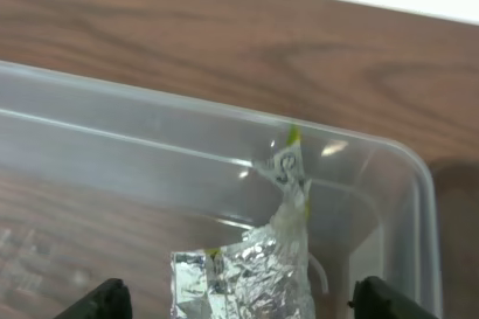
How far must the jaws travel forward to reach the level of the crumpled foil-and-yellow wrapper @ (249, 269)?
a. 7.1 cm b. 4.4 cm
b.
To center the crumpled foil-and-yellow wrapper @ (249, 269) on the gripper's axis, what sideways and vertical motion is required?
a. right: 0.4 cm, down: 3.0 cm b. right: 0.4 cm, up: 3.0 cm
a.
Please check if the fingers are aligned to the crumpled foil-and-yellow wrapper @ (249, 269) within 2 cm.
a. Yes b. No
b.
